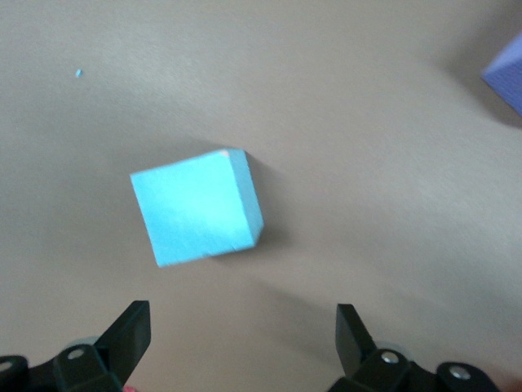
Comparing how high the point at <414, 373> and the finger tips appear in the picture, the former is lower.
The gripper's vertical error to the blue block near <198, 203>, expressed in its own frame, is 0.058 m up.
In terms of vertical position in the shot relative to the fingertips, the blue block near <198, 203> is further up.
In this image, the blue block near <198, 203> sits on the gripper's left.
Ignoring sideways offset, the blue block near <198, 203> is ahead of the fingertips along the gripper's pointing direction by 0.026 m.
